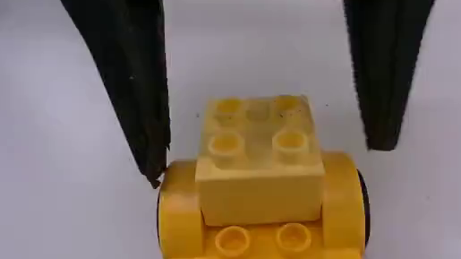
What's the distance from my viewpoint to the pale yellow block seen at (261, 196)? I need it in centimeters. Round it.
roughly 9 cm

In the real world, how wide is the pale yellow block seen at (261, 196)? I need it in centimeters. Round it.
roughly 3 cm

